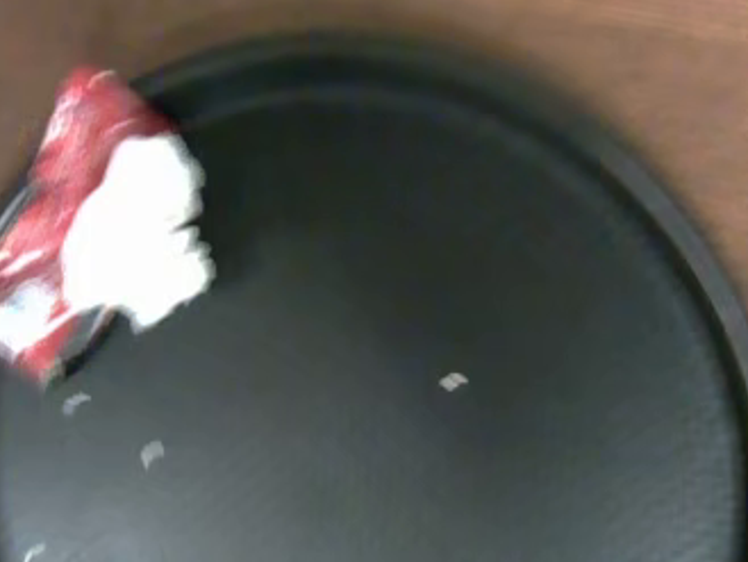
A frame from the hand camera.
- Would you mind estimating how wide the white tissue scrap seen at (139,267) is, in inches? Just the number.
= 1.8
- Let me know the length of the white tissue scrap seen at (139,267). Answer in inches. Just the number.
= 2.8
